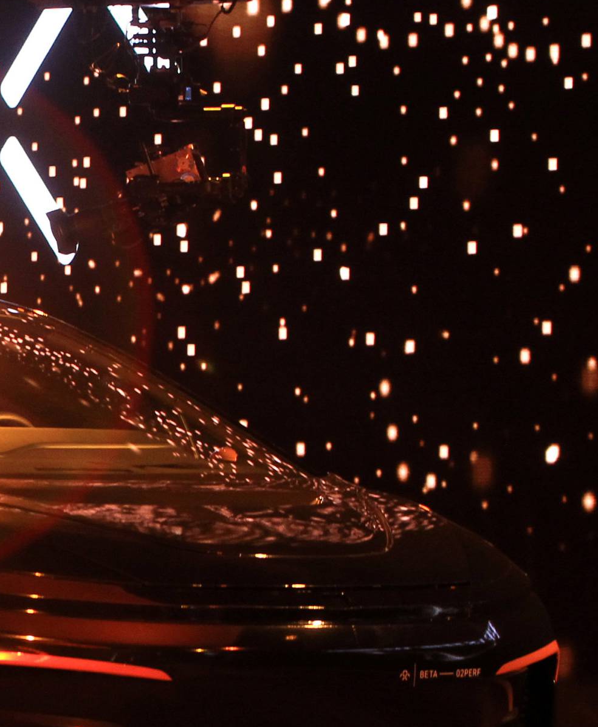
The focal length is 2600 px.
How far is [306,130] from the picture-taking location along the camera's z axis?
13.5 m

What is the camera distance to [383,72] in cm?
1314

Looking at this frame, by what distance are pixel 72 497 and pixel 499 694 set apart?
3.53ft

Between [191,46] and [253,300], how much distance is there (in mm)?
1429

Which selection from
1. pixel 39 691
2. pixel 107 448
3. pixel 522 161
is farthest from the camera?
pixel 522 161

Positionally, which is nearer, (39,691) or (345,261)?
(39,691)

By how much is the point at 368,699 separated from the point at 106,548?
2.17 feet

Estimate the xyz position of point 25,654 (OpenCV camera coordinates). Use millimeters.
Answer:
(-568, 606, 5402)

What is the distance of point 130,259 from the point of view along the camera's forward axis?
47.4ft

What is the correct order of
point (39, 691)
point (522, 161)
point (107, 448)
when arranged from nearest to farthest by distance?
point (39, 691), point (107, 448), point (522, 161)

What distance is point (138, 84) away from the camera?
13.1 meters

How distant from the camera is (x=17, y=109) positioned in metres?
15.0

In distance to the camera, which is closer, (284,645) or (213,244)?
(284,645)

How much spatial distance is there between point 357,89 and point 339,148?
1.03 feet

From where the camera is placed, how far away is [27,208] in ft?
49.2

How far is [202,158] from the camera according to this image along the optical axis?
1312 cm

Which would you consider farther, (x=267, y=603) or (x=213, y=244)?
(x=213, y=244)

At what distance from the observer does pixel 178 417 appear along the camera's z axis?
717 cm

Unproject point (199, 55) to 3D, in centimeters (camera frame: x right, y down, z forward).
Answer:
(-54, -166, 1403)

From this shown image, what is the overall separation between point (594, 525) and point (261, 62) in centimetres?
324

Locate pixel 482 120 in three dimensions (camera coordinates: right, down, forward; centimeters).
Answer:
(89, -118, 1266)

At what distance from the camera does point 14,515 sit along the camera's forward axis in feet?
18.6

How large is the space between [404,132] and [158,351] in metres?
2.06
